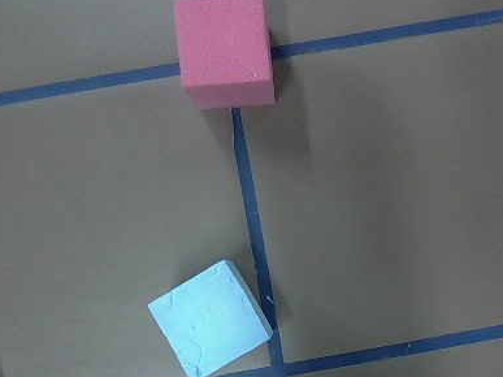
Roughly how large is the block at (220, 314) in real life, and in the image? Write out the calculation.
Real size ≈ 6.2 cm
Endpoints: (170, 344), (252, 296)
Apparent size = √((252 - 170)² + (344 - 296)²) = 95 px
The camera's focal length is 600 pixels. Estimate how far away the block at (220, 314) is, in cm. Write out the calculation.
Depth = focal length · real size / apparent size = 600 · 6.2 / 95 = 39.2 cm
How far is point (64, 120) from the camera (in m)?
0.46
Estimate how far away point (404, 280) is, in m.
0.46
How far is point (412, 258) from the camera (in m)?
0.46
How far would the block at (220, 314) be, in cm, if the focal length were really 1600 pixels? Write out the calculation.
Depth = focal length · real size / apparent size = 1600 · 6.2 / 95 = 104.4 cm
